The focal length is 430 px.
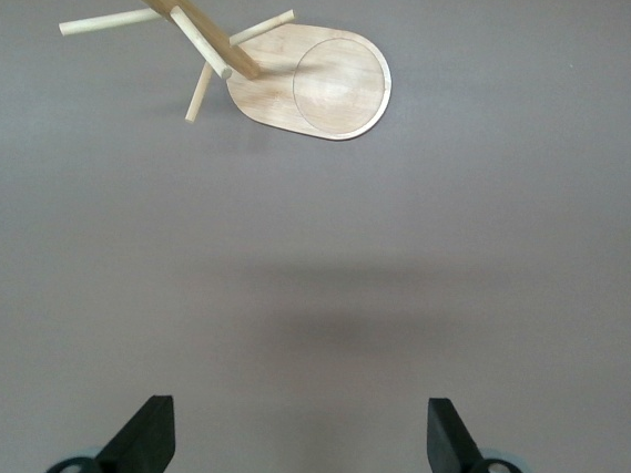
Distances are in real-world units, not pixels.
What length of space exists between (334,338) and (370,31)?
41.8cm

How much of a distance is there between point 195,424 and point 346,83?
0.556 meters

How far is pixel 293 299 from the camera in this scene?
61.8 cm

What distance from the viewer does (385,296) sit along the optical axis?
0.599 metres

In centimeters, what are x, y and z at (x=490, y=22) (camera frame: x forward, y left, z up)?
(52.7, -21.8, 26.6)

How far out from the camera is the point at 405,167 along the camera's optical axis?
568 mm

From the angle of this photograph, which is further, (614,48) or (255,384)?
(255,384)

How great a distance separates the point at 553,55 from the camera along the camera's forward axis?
52.2cm

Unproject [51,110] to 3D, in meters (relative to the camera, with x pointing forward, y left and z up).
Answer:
(0.622, 0.375, 0.180)

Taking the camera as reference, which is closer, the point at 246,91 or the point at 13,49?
the point at 246,91

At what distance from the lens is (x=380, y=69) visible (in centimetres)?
54.7

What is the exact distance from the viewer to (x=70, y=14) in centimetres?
59.7

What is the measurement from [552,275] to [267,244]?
391 millimetres

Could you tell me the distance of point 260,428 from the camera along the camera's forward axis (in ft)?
2.159

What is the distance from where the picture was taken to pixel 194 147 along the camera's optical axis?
603 mm

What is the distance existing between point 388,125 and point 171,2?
0.313 metres
